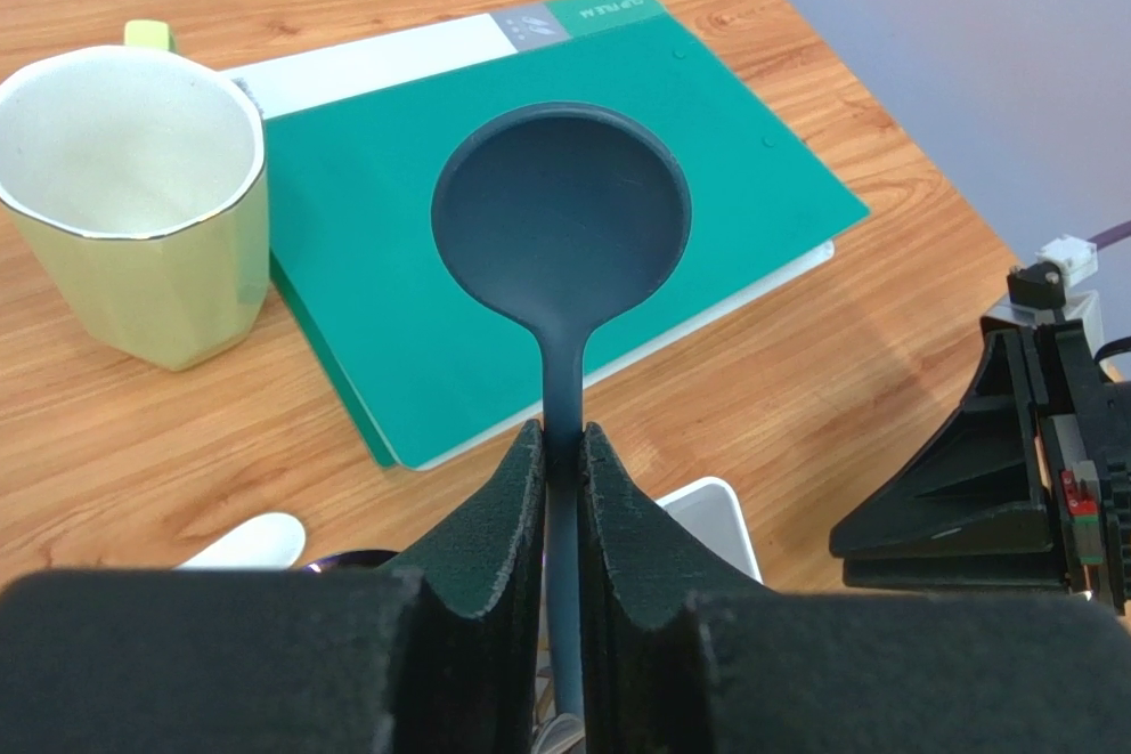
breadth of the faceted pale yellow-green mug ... 8.4 centimetres
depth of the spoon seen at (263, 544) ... 28.7 centimetres
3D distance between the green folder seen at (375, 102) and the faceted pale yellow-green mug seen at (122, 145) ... 15.0 centimetres
